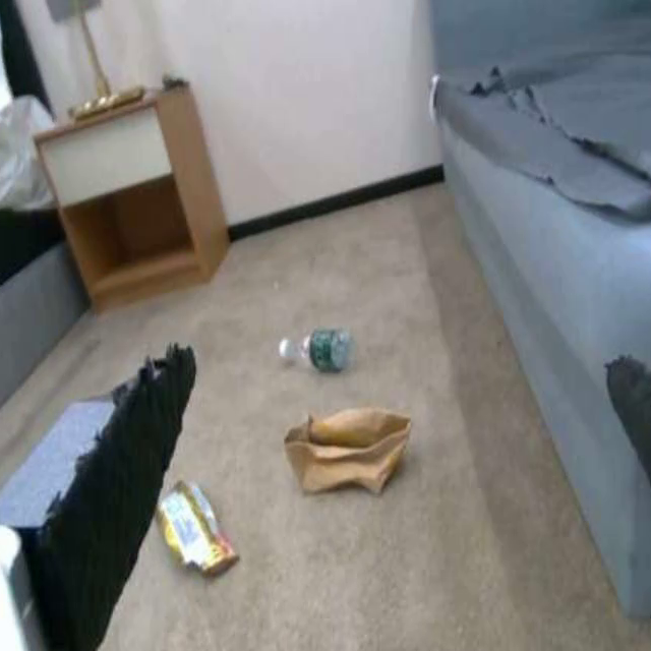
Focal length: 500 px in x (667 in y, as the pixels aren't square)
The distance separating the brown paper bag seen at x=355, y=446 and the gold-brown bar wrapper seen at x=185, y=515 is roughly 26.3 cm.
The physical length of the brown paper bag seen at x=355, y=446 comes to roughly 17.0 cm.
The z-distance from the camera to the gold-brown bar wrapper seen at x=185, y=515 is 73.5 cm.
